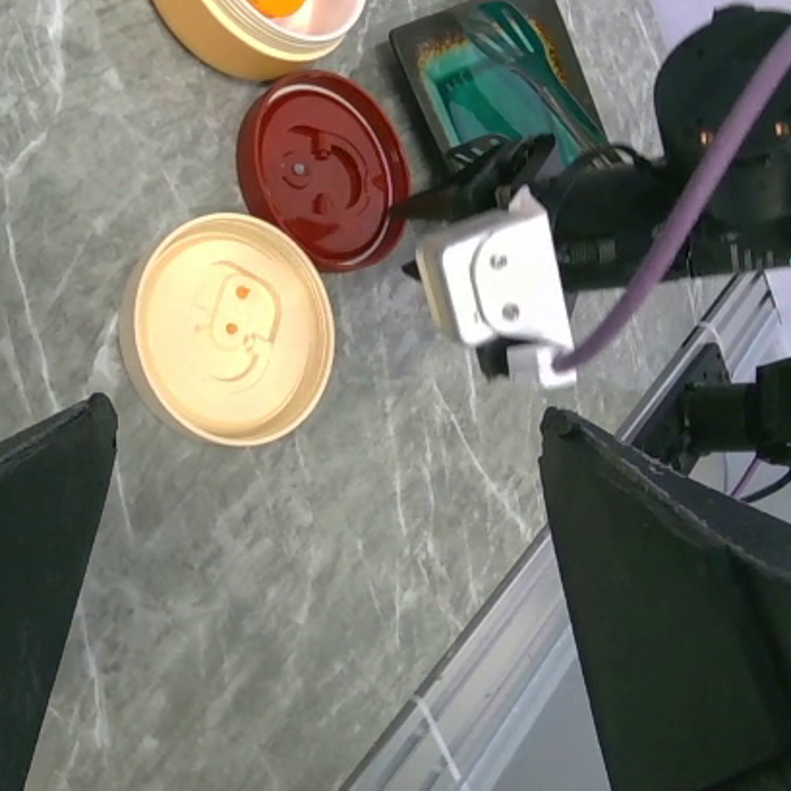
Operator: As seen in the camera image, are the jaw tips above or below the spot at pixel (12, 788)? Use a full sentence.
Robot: The jaw tips appear above the spot at pixel (12, 788) in the camera image.
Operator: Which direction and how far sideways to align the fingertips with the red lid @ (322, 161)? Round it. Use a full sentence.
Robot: To be in line with the red lid @ (322, 161), the fingertips should slide 2 cm left.
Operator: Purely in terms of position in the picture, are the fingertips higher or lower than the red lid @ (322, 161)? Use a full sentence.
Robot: In the picture, the fingertips appear lower than the red lid @ (322, 161).
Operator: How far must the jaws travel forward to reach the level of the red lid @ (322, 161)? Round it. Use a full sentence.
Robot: Moving straight along its axis, the tool tip reaches the level of the red lid @ (322, 161) after 28 cm.
